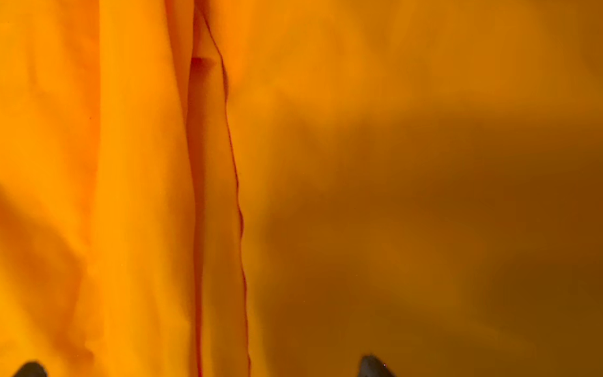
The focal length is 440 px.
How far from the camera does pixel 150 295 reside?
14.1 cm

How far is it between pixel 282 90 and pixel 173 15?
0.140 feet

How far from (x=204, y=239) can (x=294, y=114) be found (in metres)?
0.047

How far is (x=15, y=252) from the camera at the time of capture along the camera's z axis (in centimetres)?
16.5

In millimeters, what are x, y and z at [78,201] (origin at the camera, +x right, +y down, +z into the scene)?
(-93, 6, 171)

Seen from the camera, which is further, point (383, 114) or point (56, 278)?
point (56, 278)

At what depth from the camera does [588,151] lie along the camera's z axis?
0.436 feet

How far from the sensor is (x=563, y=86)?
0.133 meters

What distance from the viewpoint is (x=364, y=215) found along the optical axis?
0.140 m

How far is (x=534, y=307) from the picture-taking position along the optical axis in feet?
0.447

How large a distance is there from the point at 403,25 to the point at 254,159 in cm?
5.7

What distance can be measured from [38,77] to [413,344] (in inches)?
6.59

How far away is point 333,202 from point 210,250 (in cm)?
4.0

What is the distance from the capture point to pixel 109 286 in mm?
154

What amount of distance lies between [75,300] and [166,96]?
0.090 metres

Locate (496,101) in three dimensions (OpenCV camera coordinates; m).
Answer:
(0.050, -0.023, 0.133)

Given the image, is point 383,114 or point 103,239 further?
point 103,239

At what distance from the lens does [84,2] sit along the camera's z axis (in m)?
0.169

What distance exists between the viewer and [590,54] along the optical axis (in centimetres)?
13.2

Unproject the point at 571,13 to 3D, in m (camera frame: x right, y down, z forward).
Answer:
(0.068, -0.045, 0.133)
